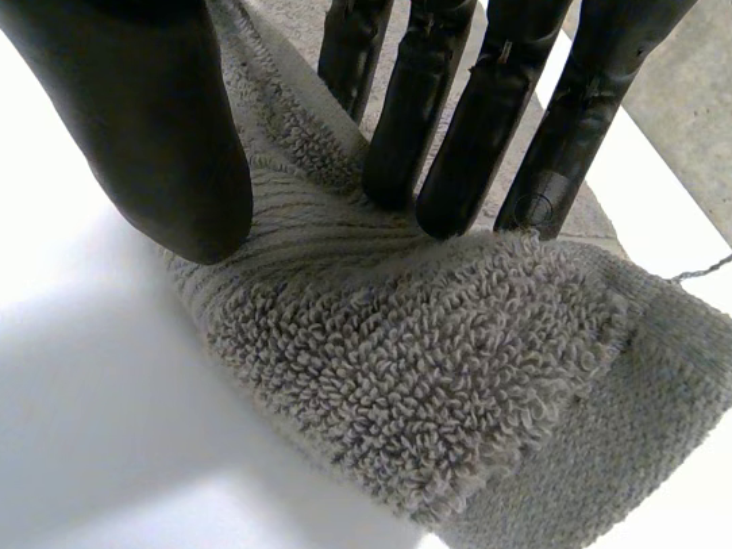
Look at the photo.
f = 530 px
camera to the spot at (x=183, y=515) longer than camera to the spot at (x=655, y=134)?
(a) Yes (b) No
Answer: (b) No
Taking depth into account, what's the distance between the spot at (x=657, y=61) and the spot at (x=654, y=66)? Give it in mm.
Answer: 6 mm
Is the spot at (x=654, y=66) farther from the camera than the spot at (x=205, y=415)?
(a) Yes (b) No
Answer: (a) Yes
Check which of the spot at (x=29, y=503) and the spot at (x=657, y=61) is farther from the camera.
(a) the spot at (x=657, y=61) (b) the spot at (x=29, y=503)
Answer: (a) the spot at (x=657, y=61)
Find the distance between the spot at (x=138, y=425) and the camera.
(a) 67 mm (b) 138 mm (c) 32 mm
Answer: (b) 138 mm
